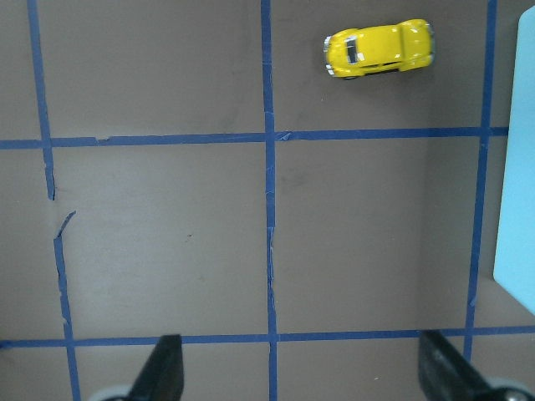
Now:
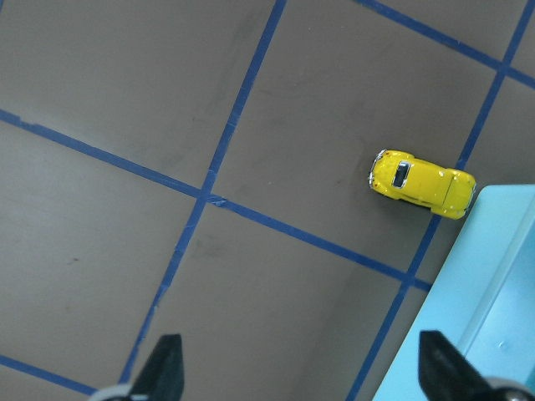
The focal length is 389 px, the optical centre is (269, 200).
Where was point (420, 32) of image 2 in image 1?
out of view
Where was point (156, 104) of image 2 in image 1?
[197, 75]
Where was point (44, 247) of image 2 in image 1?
[161, 236]
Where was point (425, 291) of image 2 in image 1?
[504, 137]
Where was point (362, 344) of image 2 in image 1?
[464, 208]
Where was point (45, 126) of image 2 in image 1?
[118, 136]
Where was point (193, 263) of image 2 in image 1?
[286, 198]
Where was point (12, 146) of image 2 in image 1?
[100, 164]
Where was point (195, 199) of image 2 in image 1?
[263, 142]
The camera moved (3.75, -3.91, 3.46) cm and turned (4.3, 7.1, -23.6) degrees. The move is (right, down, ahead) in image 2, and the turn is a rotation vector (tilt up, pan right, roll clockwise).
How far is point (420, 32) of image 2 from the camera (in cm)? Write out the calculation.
Match in image 1: out of view, so can't triangulate
Depth ≈ 39.0 cm
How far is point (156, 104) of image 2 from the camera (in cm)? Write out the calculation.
Match in image 1: (197, 75)
Lens distortion: small
Corrected for the turn = (197, 75) rotated by (-4.3, -7.1, 23.6) degrees = (200, 75)
Disparity in x = 200 - 156 = 44 px
Pixels from centre = 200 - 269 = -69 px
Depth = (focal length * move right - pixels from centre * move ahead) / disparity = (389 * 3.75 - (-69) * 3.46) / 44 = (1458.75 - (-238.74)) / 44 = 1697.49 / 44 = 38.6 cm
